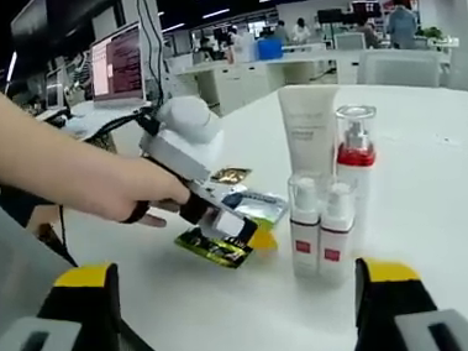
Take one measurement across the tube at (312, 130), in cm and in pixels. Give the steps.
True size ≈ 4.8 cm
Edges: (285, 130), (334, 130)
Size in the image = 334 - 285 = 49 px
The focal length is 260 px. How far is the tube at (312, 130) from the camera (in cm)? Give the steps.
Distance = focal length · true size / size in the image = 260 · 4.8 / 49 = 25.5 cm
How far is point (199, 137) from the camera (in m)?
0.244
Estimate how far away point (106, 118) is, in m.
0.647
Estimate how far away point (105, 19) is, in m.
3.729
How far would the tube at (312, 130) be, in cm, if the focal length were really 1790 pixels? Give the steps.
Distance = focal length · true size / size in the image = 1790 · 4.8 / 49 = 175.3 cm
